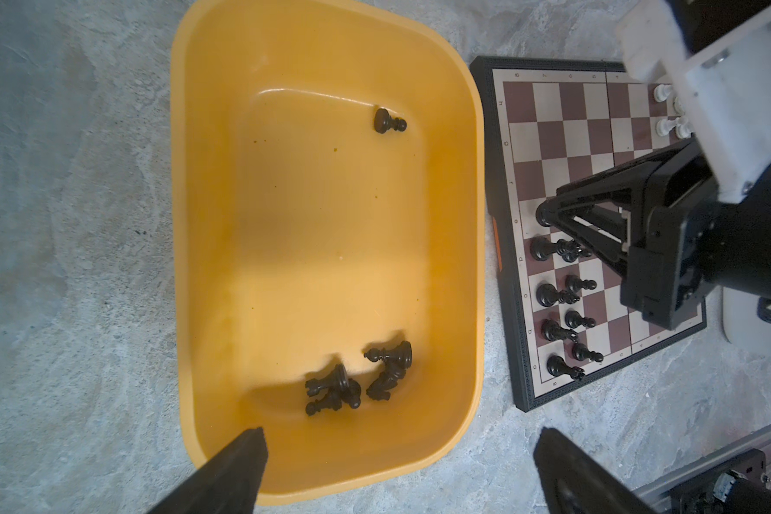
How far am I from the yellow plastic tray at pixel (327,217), measured at the fingertips? [meters] Roughly is fine.
=> 0.16
How far am I from the board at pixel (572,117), measured at the fingertips? [meters] Roughly is fine.
=> 0.31
How far am I from the black pawn at pixel (575,320), measured at the fingertips? [meters] Roughly is fine.
=> 0.24
How far am I from the orange strip, measured at the fingertips? [meters] Roughly is fine.
=> 0.20
